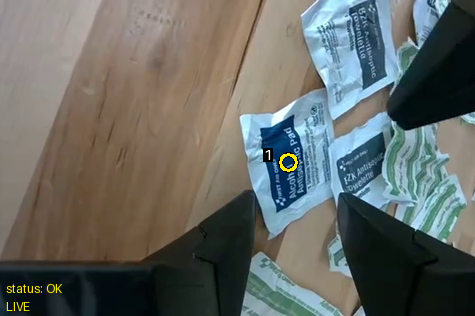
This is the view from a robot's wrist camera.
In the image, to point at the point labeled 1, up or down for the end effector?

up

